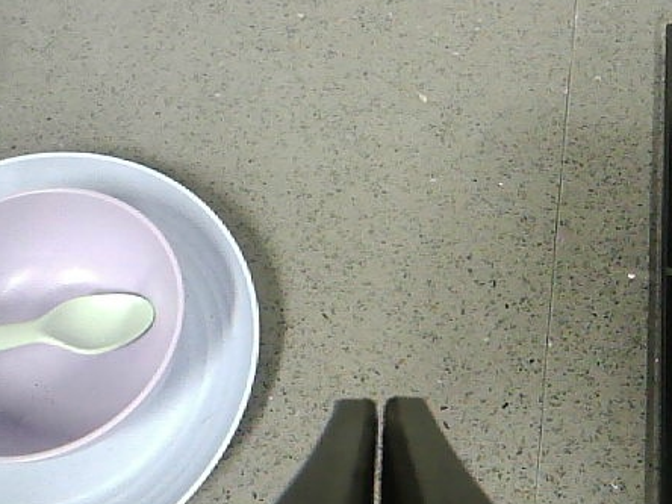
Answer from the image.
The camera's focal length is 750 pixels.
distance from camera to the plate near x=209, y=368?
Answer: approx. 386 mm
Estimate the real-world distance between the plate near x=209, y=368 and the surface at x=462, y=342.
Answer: approx. 133 mm
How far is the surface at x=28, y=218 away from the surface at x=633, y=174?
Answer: approx. 341 mm
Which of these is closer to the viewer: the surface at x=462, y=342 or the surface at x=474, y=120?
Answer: the surface at x=462, y=342
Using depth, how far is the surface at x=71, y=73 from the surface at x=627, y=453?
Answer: approx. 397 mm
